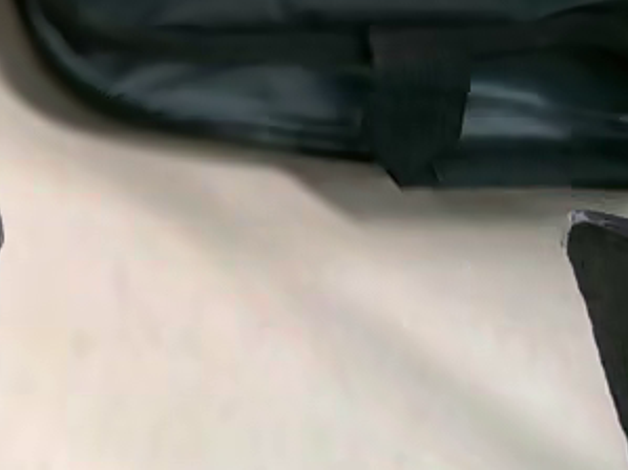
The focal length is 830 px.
What distance is the spot at pixel [164, 441] from the camera at? The depth of the spot at pixel [164, 441] is 21.3 cm.
distance camera the strap handle at [423, 101] The depth of the strap handle at [423, 101] is 27.7 cm.
Which of these is closer to the viewer: the spot at pixel [74, 452] or the spot at pixel [181, 135]? Of the spot at pixel [74, 452] and the spot at pixel [181, 135], the shallower in depth is the spot at pixel [74, 452].
